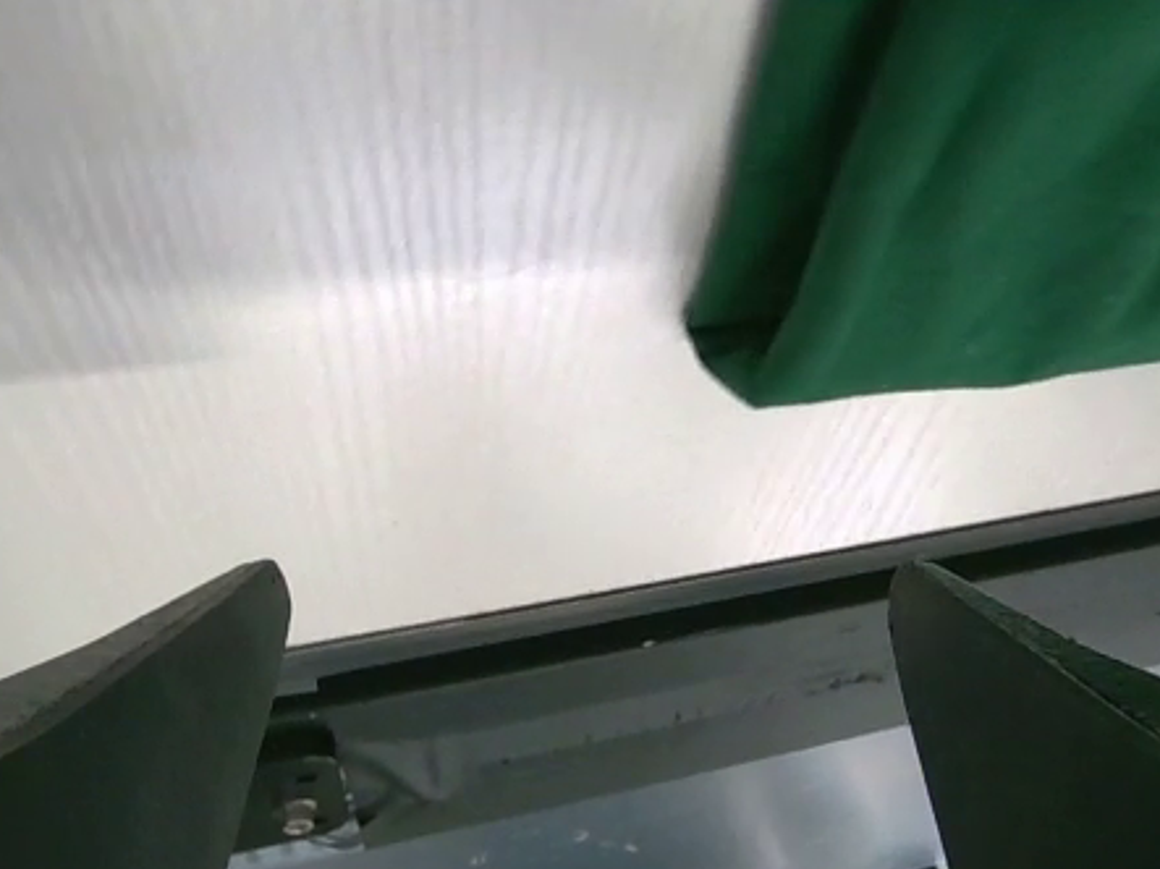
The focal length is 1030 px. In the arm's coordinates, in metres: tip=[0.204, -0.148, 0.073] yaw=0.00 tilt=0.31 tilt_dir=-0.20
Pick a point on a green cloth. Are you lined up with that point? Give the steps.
Green cloth: pixel (1087, 106)
Going straight down, the gripper lands at: (488, 301)
Error right in the image ≈ 0.085 m
Error up in the image ≈ 0.043 m
Image right, in the arm's axes = (cos(yaw), sin(yaw)) = (cos(0.00), sin(0.00)) = (1.000, 0.000)
Image up, in the arm's axes = (-sin(yaw), cos(yaw)) = (0.000, 1.000)
Move = error right × image right + error up × image up = 0.085 × (1.000, 0.000) + 0.043 × (0.000, 1.000) = (0.085, 0.043) m
Goal = tip + move = (0.204, -0.148) + (0.085, 0.043) = (0.289, -0.105) m
Distance to move = √(0.085² + 0.043²) = 0.095 m
Lined up (within 0.02 m)? 0.095 ≥ 0.02, so no
